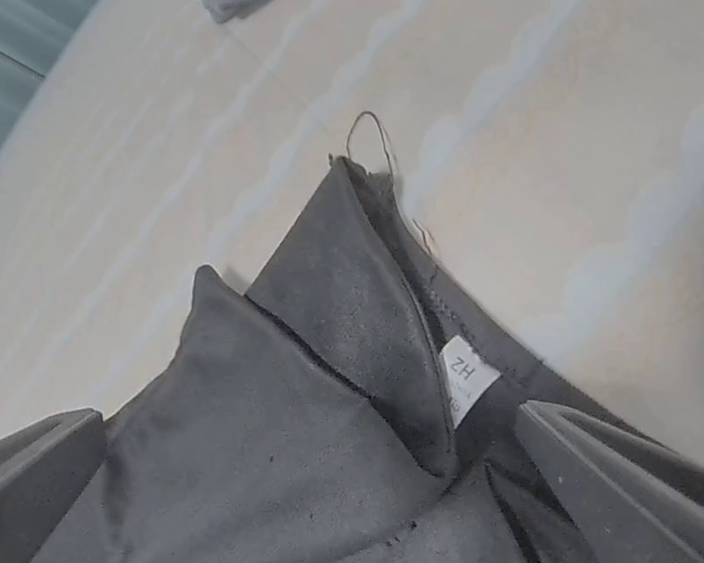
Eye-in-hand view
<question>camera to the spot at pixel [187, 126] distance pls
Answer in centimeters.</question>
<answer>From the viewpoint of this photo, the spot at pixel [187, 126] is 30.4 cm away.</answer>
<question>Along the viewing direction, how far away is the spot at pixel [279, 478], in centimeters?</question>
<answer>In camera coordinates, the spot at pixel [279, 478] has a depth of 15.6 cm.</answer>
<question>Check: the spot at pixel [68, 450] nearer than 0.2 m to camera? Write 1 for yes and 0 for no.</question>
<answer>1</answer>
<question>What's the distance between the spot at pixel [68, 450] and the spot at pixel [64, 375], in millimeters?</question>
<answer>The Euclidean distance from the spot at pixel [68, 450] to the spot at pixel [64, 375] measures 290 mm.</answer>
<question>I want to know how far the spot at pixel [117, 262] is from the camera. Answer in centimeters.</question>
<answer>The distance between the lens and the spot at pixel [117, 262] is 30.8 cm.</answer>
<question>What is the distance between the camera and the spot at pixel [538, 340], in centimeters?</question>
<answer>The distance between the lens and the spot at pixel [538, 340] is 13.4 cm.</answer>
